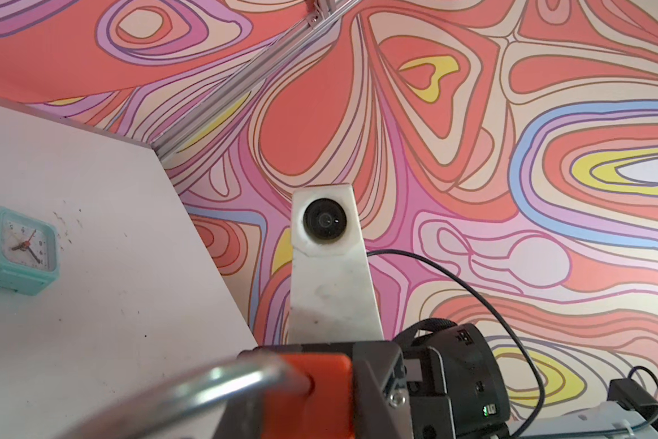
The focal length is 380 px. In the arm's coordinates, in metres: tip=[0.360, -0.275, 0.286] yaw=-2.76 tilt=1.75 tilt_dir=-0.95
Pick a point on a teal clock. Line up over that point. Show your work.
Teal clock: at (13, 263)
Spot straight below the gripper: below the image
Gap right in the image ≈ -0.097 m
Gap up in the image ≈ 0.232 m
Image right, in the arm's axes = (cos(yaw), sin(yaw)) = (cos(-2.76), sin(-2.76)) = (-0.928, -0.372)
Image up, in the arm's axes = (-sin(yaw), cos(yaw)) = (0.372, -0.928)
Move = gap right · image right + gap up · image up = -0.097 · (-0.928, -0.372) + 0.232 · (0.372, -0.928) = (0.176, -0.179) m
Target = tip + move = (0.360, -0.275) + (0.176, -0.179) = (0.536, -0.454) m
Length of the move = √(0.176² + (-0.179)²) = 0.251 m
Lined up to begin with (within 0.02 m)? 0.251 ≥ 0.02, so no
